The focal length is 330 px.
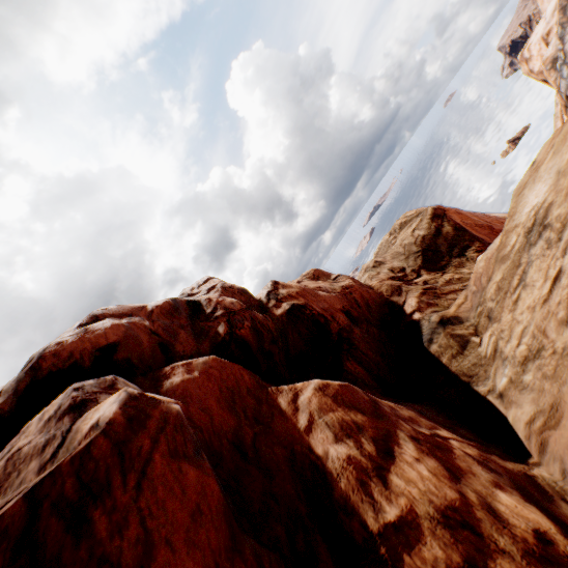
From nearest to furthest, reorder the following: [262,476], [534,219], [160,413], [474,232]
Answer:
1. [160,413]
2. [262,476]
3. [534,219]
4. [474,232]

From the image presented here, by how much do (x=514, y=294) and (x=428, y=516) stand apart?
6.64 meters

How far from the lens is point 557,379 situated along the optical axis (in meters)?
7.00

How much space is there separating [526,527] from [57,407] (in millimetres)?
7326

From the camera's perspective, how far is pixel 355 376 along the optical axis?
1150 centimetres

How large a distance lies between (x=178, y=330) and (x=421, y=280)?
520 inches

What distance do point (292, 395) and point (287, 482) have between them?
2.14m

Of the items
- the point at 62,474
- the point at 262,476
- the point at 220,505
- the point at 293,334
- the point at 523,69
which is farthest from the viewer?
the point at 523,69

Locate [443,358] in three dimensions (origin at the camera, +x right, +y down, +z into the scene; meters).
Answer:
(5.67, 2.61, 11.75)

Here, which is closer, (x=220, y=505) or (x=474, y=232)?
(x=220, y=505)

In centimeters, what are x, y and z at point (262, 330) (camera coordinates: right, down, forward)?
(-75, 164, 1216)

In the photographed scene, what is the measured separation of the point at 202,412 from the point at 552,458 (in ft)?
23.7

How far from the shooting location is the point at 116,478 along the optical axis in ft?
13.3

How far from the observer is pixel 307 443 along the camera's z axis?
22.4 feet

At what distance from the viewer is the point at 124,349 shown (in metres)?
8.45

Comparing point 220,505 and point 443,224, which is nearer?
point 220,505

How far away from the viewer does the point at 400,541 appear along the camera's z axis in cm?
484

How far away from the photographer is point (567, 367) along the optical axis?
677 centimetres

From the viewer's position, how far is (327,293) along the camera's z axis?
632 inches

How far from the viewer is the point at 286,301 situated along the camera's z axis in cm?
1374

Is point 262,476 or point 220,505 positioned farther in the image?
point 262,476

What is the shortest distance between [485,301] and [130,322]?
11.2 m

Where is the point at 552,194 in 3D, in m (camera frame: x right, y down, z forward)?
(6.88, -2.30, 8.15)
